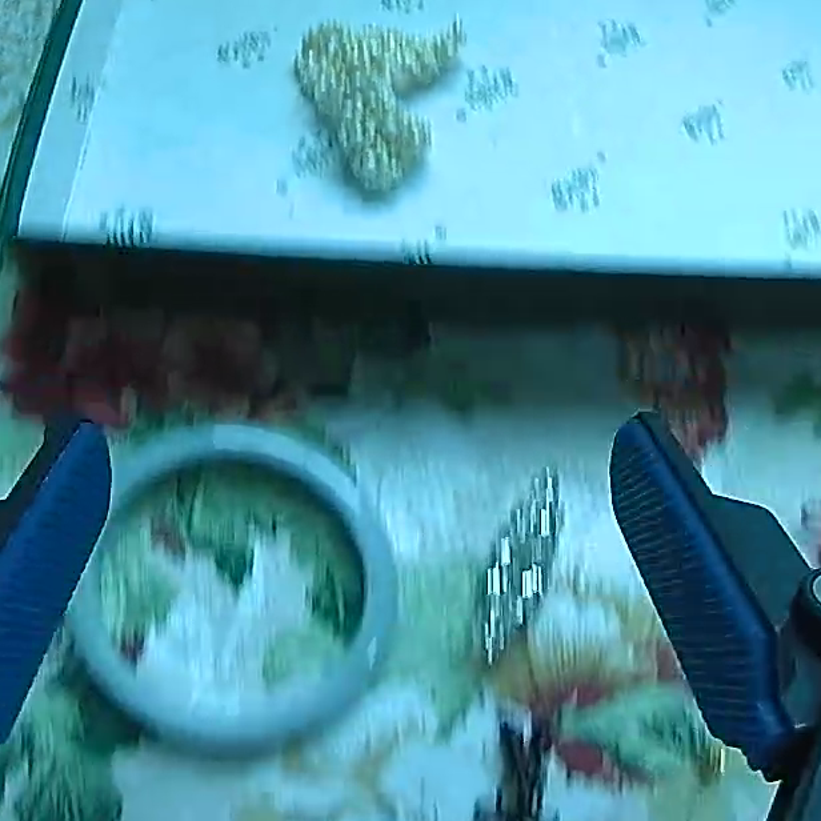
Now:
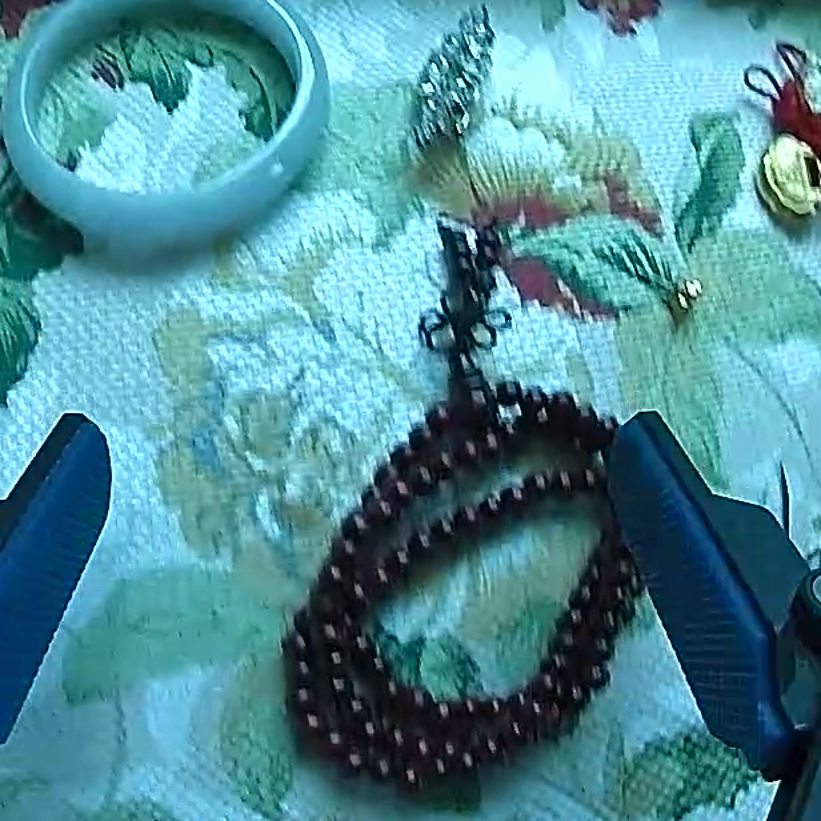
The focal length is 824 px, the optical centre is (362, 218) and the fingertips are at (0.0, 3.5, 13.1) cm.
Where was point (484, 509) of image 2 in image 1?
out of view
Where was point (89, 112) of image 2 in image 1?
[153, 587]
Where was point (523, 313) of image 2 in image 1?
[567, 791]
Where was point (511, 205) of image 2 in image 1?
[565, 688]
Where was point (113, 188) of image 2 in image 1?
[184, 686]
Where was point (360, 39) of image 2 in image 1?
[426, 504]
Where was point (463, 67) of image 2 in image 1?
[530, 556]
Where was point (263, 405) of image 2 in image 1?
out of view
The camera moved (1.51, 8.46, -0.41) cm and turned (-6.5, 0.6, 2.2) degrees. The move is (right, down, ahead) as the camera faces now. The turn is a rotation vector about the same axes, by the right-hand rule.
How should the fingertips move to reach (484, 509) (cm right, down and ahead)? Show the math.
Match in image 1: out of view, so can't triangulate
Depth by eye ≈ 13.4 cm
Right of the camera ≈ 2.1 cm
Down from the camera ≈ 5.0 cm
From the fingertips = (right, down, depth) - fingertips = (2.1, 5.0, 13.4) - (0.0, 3.5, 13.1) = (2.1, 1.5, 0.3) cm
Between the fingers? maybe
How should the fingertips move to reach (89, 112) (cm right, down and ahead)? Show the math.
Match in image 1: (153, 587)
Lens distortion: too large to triangulate
Depth by eye ≈ 17.1 cm
Right of the camera ≈ -5.9 cm
Down from the camera ≈ -2.3 cm
From the fingertips = (right, down, depth) - fingertips = (-5.9, -2.3, 17.1) - (0.0, 3.5, 13.1) = (-5.9, -5.8, 4.0) cm
Between the fingers? no
